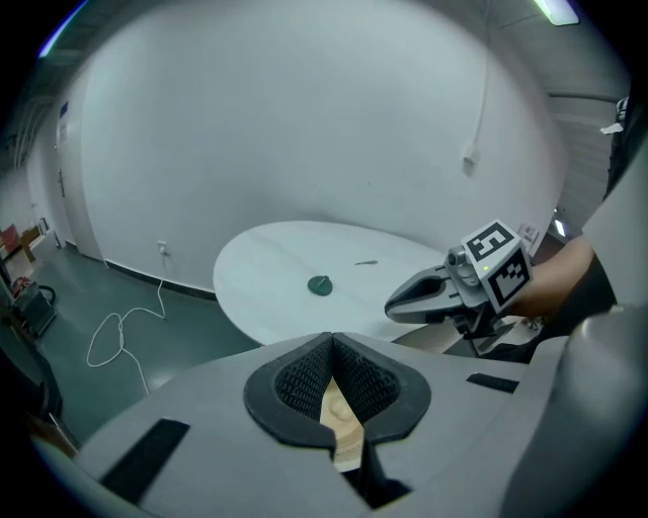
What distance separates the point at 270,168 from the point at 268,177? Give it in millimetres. 43 mm
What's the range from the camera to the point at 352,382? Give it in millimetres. 79 mm
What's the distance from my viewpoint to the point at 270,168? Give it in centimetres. 61.9 cm
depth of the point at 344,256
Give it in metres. 0.482 m
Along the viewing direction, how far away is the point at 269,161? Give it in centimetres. 60.2 cm
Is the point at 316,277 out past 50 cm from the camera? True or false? false
